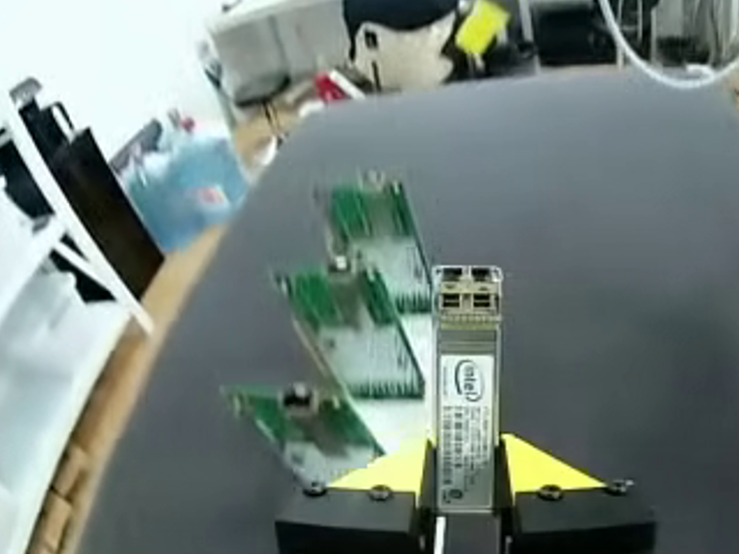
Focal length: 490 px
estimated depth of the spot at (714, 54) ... 1.96 m
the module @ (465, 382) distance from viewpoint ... 0.12 m
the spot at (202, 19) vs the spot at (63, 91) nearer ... the spot at (63, 91)
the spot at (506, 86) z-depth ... 0.69 m
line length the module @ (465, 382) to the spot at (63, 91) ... 2.35 m
